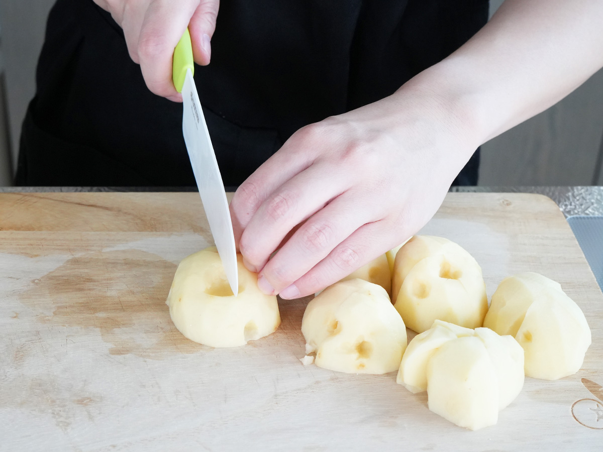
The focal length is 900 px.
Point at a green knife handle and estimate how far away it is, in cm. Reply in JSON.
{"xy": [182, 61], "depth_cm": 59.2}
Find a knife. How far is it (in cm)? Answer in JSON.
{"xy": [204, 160], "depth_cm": 58.5}
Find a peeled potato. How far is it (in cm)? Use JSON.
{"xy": [464, 371], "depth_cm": 54.3}
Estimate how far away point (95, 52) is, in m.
0.80
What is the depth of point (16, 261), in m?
0.67
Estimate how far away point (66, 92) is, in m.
0.84
